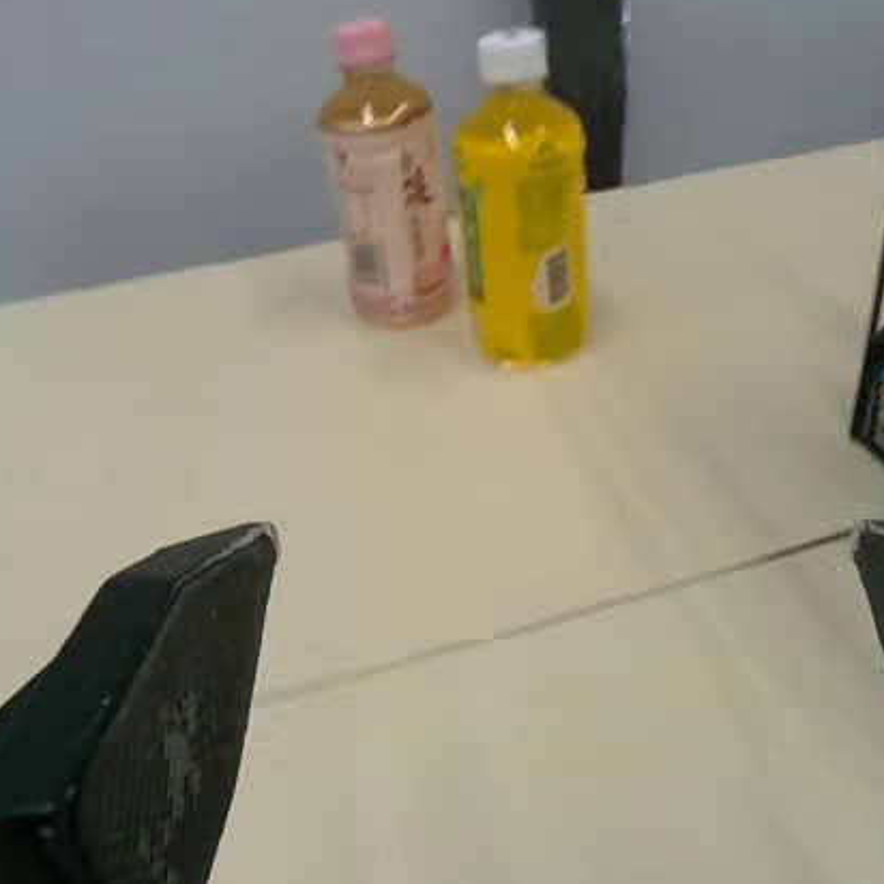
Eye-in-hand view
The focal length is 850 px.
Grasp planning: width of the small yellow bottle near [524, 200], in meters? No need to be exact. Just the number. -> 0.06
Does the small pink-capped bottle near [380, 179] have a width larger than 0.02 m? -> yes
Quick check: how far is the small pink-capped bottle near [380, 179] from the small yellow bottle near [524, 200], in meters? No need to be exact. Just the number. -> 0.09
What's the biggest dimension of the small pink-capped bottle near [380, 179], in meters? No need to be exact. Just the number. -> 0.15
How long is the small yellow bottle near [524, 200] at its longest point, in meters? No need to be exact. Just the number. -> 0.15
